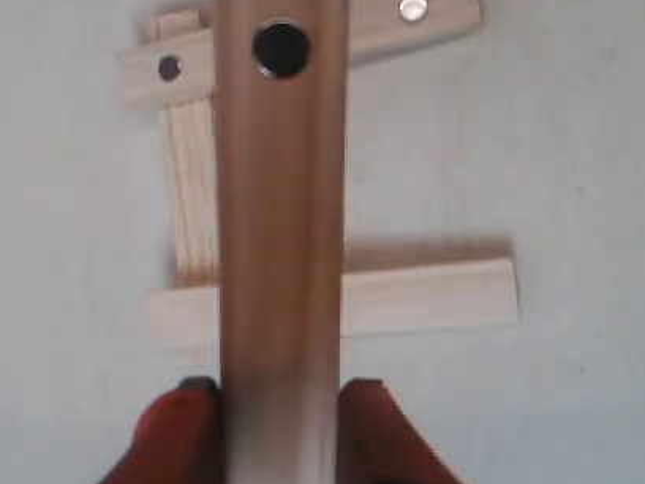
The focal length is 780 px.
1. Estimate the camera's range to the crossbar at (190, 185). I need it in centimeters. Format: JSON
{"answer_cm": 24.0}
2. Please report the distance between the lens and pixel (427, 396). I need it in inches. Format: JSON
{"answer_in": 8.9}
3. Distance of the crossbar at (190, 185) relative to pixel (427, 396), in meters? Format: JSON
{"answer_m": 0.095}
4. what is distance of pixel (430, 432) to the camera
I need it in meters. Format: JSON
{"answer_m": 0.226}
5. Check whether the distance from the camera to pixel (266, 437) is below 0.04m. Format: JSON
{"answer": false}
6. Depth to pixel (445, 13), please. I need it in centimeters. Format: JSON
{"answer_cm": 21.1}
